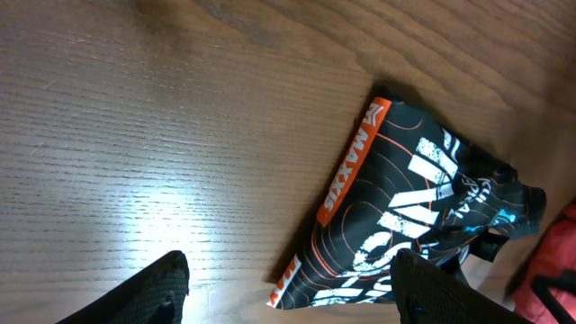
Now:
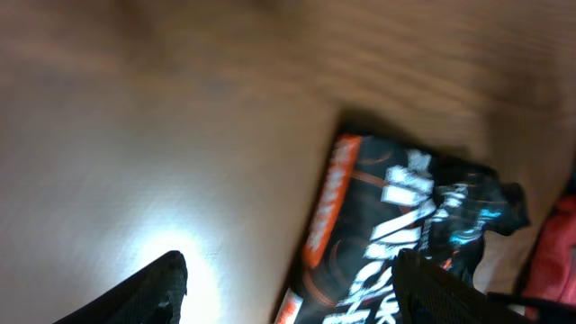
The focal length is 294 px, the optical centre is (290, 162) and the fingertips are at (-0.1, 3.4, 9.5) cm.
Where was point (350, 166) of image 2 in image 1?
[376, 128]
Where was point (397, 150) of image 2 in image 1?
[426, 123]
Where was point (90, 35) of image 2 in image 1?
out of view
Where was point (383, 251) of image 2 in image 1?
[396, 223]
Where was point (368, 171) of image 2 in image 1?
[394, 136]
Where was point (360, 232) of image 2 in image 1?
[377, 198]
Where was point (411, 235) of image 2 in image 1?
[427, 215]
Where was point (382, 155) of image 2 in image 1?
[411, 123]
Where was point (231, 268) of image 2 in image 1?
[241, 225]
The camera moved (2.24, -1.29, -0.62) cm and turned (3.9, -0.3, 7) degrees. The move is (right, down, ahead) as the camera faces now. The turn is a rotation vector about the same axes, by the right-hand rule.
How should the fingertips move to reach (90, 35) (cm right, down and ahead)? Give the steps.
Same point in image 1: out of view, so can't triangulate
Depth ≈ 15.4 cm
Right of the camera ≈ -10.6 cm
Down from the camera ≈ -6.8 cm
From the fingertips = (right, down, depth) - fingertips = (-10.6, -6.8, 15.4) - (-0.1, 3.4, 9.5) = (-10.5, -10.2, 5.9) cm
Would closing now pinch that exact spot? no
